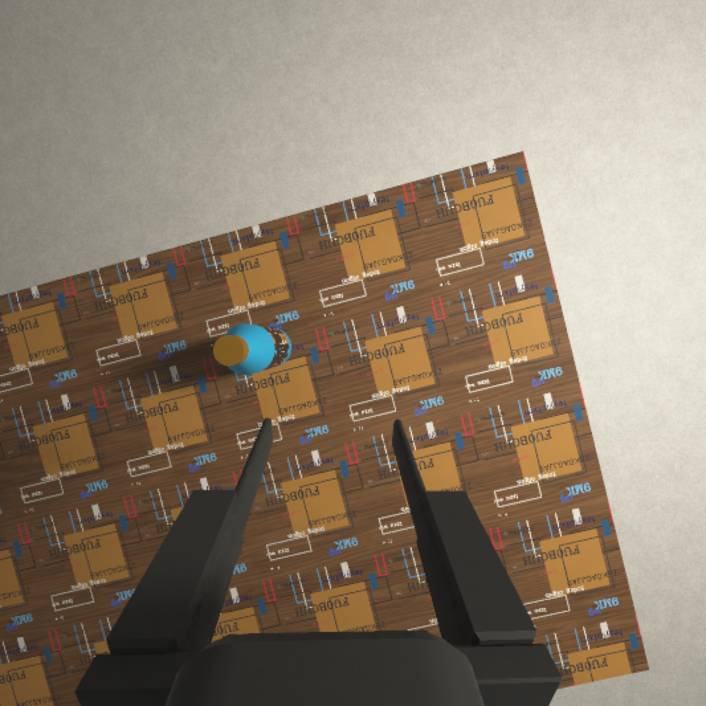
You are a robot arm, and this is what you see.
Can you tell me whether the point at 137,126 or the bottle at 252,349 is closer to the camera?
The bottle at 252,349
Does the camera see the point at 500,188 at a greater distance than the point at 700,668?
No
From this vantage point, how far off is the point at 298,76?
99.7 centimetres
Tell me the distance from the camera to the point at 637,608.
106.0 centimetres
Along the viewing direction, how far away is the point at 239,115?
100.5 centimetres
